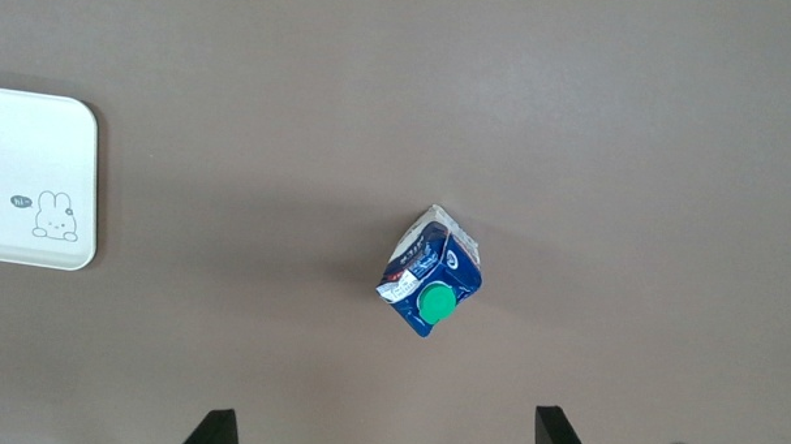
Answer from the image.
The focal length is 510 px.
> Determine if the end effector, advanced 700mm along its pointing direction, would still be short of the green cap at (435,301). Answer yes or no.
No
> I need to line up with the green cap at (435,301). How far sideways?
Right by 27mm
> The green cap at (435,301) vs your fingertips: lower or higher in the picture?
Higher
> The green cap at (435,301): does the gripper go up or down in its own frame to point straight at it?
Down
